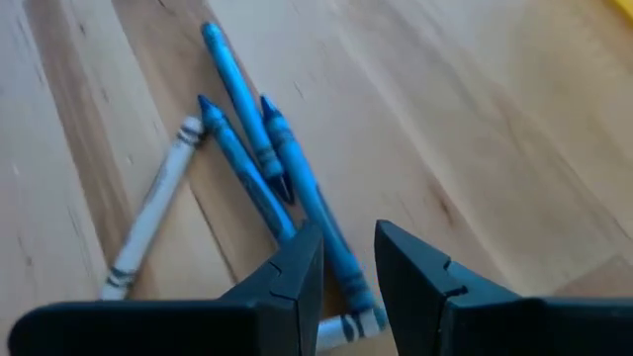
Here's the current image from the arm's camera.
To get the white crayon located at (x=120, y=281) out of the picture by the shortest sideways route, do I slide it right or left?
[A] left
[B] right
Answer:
A
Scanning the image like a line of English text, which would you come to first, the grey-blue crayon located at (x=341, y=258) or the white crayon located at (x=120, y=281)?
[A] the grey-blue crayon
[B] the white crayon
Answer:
B
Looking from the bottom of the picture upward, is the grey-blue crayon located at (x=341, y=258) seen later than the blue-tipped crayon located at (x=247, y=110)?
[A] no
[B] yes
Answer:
A
